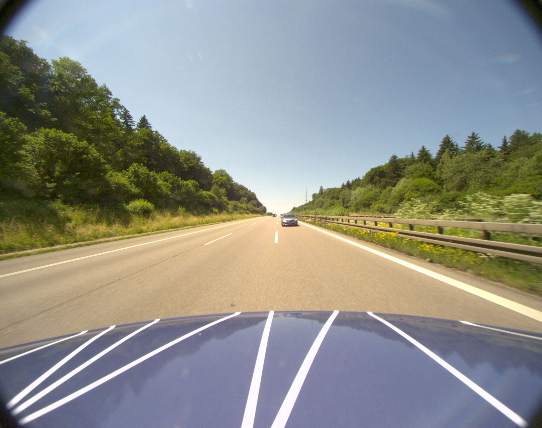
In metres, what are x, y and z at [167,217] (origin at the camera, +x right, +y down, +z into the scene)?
(-14.36, 0.21, 26.13)

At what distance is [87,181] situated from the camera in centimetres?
1820

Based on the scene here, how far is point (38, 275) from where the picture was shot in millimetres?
5862

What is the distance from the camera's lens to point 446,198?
36.8 metres

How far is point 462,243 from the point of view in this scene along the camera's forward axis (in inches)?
234

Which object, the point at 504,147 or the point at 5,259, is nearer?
the point at 5,259

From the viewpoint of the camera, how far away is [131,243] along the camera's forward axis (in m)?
12.2

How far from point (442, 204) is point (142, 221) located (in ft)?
164

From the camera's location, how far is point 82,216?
50.4ft

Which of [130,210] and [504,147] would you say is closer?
[130,210]

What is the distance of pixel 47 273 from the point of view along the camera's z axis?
6.08 m

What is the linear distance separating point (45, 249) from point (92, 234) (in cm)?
307

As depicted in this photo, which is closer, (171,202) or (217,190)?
(171,202)

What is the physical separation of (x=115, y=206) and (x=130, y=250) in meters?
14.6

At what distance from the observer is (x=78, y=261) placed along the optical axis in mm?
7656

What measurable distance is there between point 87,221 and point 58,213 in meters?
1.78

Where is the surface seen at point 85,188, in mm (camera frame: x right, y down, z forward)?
(-18584, -2745, 18970)

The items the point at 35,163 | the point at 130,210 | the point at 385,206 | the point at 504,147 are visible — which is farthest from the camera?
the point at 504,147

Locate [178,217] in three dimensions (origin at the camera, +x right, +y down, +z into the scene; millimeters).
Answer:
(-14075, 266, 28510)

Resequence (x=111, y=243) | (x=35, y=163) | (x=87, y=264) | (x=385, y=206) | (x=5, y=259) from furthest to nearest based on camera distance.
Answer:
(x=385, y=206)
(x=35, y=163)
(x=111, y=243)
(x=5, y=259)
(x=87, y=264)

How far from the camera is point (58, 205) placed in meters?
14.5

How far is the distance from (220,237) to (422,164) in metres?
72.8

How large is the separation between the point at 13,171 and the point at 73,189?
3.49 meters
